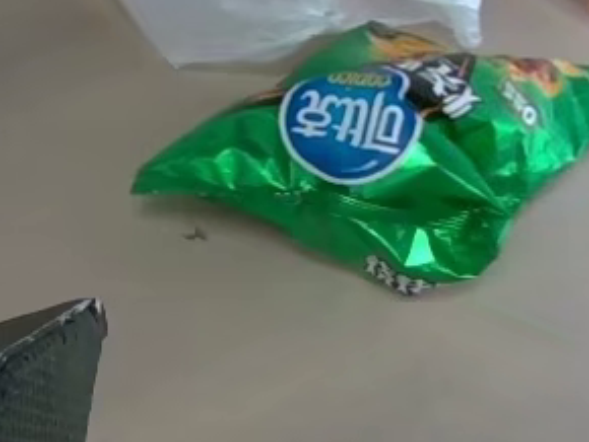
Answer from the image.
Distance of the spot at pixel (295, 17) relative to the spot at pixel (415, 428)? Report lengths in cm.
Answer: 22
I need to know if the spot at pixel (145, 5) is closer than 19 cm to the camera. True or false?
Answer: false
I need to know which is nearer the camera, the spot at pixel (441, 434) or the spot at pixel (293, 3).
Answer: spot at pixel (441, 434)
Depth of the spot at pixel (376, 230) from the viewer? Report lengths in cm.
Answer: 29
Distance of the spot at pixel (354, 43) from the lens? Report lengths in cm.
Answer: 35
I want to know how far the spot at pixel (415, 428) is from the camera. Report lengths in cm.
Answer: 25
Say how far the spot at pixel (376, 230) is from the spot at pixel (293, 3). Report lengths in cm.
Answer: 16
Checking: how far is the spot at pixel (295, 17) from my camera right now? Report lengths in cm.
Answer: 39
